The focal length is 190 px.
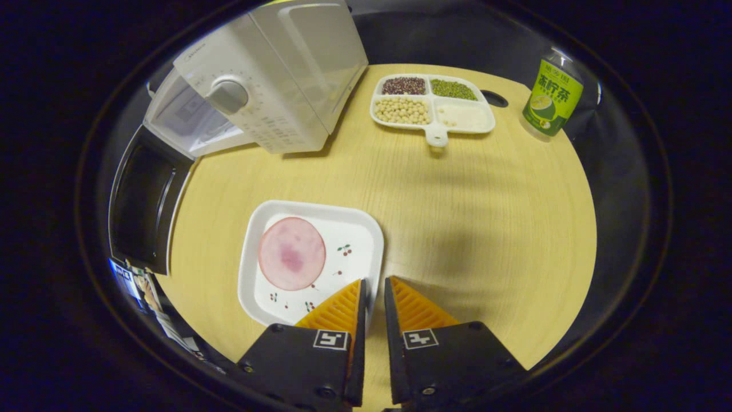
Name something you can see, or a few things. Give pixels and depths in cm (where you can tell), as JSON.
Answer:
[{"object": "microwave", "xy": [286, 68]}, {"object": "white square plate", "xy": [354, 240], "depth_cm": 15.8}, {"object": "green-labelled bottle", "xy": [552, 94]}]

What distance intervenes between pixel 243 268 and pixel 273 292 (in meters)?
0.046

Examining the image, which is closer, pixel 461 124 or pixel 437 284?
pixel 437 284

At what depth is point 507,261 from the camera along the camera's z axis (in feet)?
0.399

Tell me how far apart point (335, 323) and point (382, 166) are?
15.8 centimetres

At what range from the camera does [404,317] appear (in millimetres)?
85

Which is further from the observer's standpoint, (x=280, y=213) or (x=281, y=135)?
(x=280, y=213)

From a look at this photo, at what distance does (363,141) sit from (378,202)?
0.284ft

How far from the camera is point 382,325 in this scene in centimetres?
12.9

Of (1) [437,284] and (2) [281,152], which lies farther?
(2) [281,152]

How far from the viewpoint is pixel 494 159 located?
0.152m

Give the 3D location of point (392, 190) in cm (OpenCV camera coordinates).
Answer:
(2.2, -2.1, 16.7)

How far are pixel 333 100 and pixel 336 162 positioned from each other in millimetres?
90

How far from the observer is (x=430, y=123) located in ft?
0.544

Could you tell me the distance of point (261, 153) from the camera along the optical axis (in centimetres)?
24.0

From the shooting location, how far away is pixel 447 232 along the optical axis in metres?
0.143

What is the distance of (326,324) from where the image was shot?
0.079m

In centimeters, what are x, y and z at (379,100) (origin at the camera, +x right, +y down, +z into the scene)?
(1.4, -16.1, 19.5)
